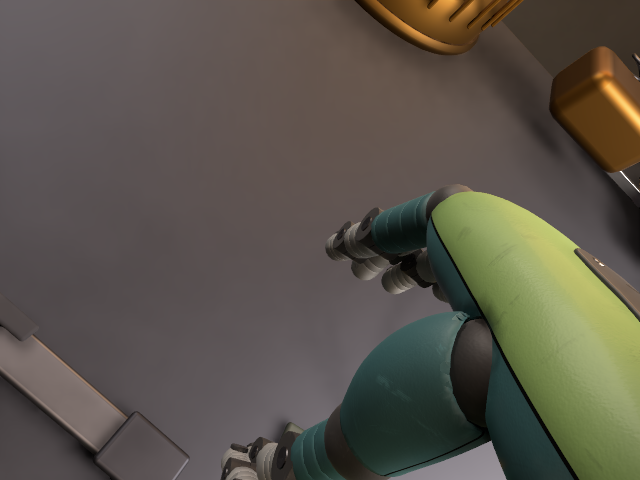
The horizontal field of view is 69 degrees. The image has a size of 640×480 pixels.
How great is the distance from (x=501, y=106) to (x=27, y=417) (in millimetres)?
990

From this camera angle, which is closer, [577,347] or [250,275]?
[577,347]

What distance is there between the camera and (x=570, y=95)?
90.8cm

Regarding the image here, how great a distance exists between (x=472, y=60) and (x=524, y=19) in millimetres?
1025

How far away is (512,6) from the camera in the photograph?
35.76 inches

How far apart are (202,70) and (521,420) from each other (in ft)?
1.87

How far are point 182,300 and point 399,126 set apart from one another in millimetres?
474

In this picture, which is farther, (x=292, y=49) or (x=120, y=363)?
(x=292, y=49)

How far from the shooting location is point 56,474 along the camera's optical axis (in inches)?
13.14

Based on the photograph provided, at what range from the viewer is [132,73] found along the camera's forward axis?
506mm

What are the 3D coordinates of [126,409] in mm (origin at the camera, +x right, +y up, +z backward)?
(-156, -136, -375)

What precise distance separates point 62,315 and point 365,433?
0.34 meters

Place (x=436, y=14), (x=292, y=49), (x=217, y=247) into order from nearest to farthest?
(x=217, y=247) < (x=292, y=49) < (x=436, y=14)

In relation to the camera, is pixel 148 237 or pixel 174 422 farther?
pixel 148 237

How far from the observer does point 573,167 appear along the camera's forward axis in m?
1.09

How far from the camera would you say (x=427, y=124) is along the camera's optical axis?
0.81 m

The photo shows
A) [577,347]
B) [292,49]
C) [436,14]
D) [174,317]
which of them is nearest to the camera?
[577,347]

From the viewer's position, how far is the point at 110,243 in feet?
1.38

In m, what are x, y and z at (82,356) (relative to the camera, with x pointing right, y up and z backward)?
(-0.190, -0.093, -0.372)

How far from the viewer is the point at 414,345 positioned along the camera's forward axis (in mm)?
100

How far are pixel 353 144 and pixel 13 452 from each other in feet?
1.70

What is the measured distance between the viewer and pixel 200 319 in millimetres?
439

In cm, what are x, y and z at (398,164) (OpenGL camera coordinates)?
(12.0, 11.5, -71.2)
